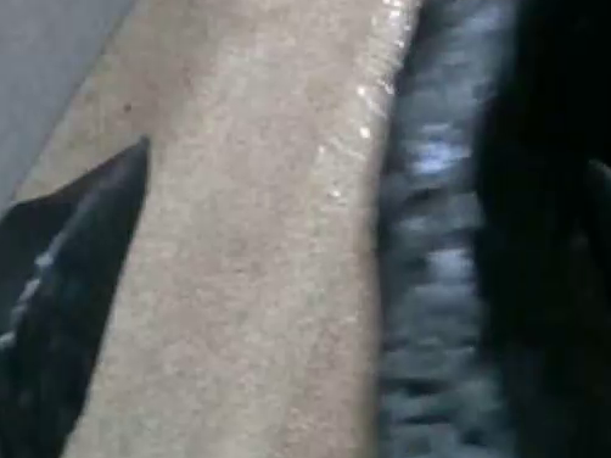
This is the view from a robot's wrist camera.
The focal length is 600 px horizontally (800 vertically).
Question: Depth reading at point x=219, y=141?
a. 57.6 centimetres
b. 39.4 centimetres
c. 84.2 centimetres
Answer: b.

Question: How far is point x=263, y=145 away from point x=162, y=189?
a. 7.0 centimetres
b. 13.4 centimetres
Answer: a.

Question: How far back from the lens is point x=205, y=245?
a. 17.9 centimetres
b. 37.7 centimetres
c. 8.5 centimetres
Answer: b.

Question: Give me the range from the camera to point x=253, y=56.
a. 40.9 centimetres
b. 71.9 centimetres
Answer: a.

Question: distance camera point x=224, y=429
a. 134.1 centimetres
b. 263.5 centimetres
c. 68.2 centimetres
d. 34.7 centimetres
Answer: d.

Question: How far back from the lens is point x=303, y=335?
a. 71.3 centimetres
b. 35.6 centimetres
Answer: b.

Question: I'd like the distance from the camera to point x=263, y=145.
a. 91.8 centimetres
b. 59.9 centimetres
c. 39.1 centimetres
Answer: c.

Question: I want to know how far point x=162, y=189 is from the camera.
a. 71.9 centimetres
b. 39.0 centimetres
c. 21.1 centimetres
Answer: b.

